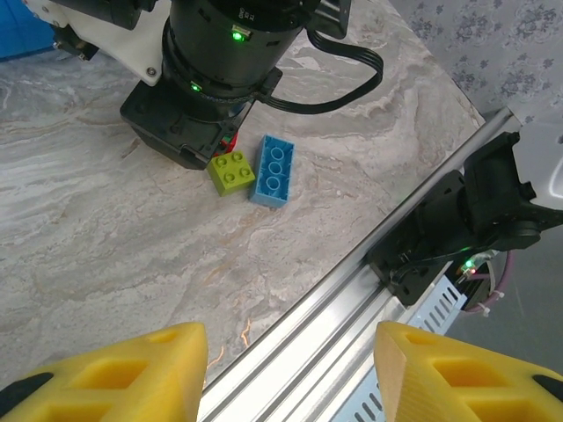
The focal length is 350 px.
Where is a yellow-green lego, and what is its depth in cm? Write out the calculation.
Position in the image: (230, 170)
Edges: (213, 180), (248, 163)
Apparent size = √((248 − 213)² + (180 − 163)²) = 39 px
Actual size ≈ 3.5 cm
Distance = focal length × actual size ÷ apparent size = 350 × 3.5 ÷ 39 = 31.4 cm
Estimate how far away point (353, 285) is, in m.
0.340
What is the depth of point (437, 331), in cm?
36.0
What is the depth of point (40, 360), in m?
0.227
